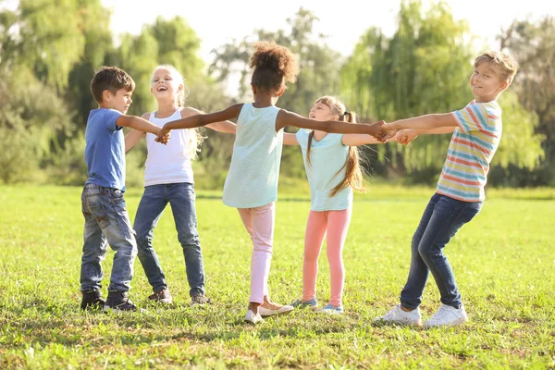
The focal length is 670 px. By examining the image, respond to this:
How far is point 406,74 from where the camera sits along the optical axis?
29328mm

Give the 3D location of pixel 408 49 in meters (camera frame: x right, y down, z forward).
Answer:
(5.76, -5.96, 29.42)

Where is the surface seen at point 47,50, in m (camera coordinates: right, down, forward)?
(-10.30, -6.03, 29.98)

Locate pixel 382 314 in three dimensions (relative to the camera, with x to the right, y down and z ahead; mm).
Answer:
(892, 1096, 5684)

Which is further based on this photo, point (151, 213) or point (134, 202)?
point (134, 202)

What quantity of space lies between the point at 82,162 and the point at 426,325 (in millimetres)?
29340

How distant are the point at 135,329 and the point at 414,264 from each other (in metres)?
2.19

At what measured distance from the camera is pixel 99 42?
32844mm

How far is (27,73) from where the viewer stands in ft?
97.7

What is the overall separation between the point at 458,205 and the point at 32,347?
310 cm

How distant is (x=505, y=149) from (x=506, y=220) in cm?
1191

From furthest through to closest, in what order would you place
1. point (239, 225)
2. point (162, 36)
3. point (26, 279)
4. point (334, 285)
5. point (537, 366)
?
point (162, 36) > point (239, 225) > point (26, 279) > point (334, 285) > point (537, 366)

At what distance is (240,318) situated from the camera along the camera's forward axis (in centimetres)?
511

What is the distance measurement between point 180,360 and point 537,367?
2.08 m

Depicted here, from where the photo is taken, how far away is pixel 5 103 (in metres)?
31.2

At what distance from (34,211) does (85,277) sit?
40.4 feet

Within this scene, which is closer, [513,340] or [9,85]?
[513,340]

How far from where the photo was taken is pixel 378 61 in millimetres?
29969

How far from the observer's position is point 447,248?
1192 cm

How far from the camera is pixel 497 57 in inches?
194

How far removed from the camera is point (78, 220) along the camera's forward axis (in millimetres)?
15180

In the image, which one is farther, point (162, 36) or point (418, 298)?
point (162, 36)

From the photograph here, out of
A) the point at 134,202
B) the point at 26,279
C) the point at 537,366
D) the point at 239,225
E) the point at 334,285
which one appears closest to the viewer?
the point at 537,366
